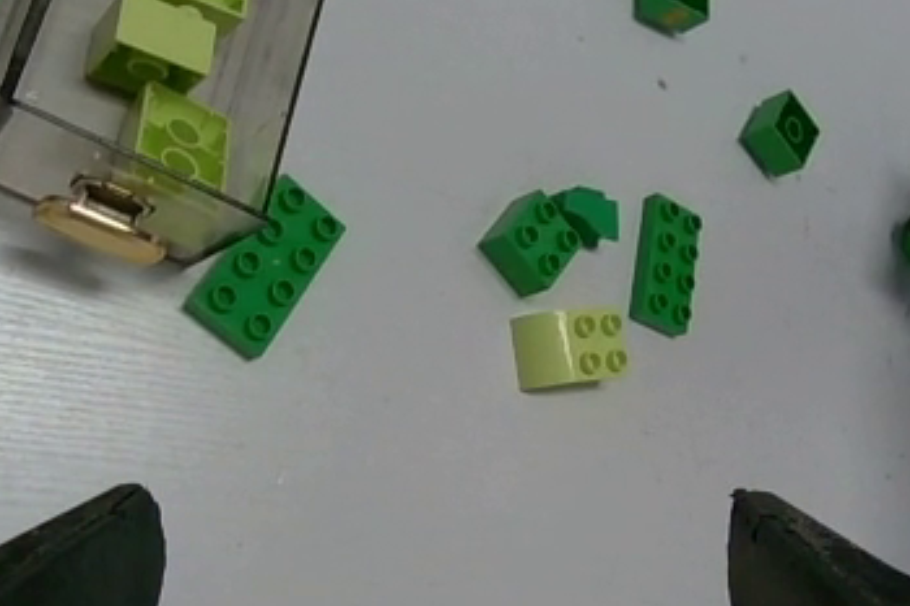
(1) Going by the photo, to move the yellow-green brick at [562, 347] to where the green square brick at [783, 133] is, would you go right or left?
Solution: Right
(2) If the fingers spread to 9 centimetres, is the green square brick at [783, 133] too wide for them? True or false?
Solution: False
(3) Is the yellow-green brick at [562, 347] over 2.1 centimetres across? True or false?
Solution: True
(4) To bring the yellow-green brick at [562, 347] over to the green square brick at [783, 133], does the robot need to move it down or up in the image?
Solution: Up
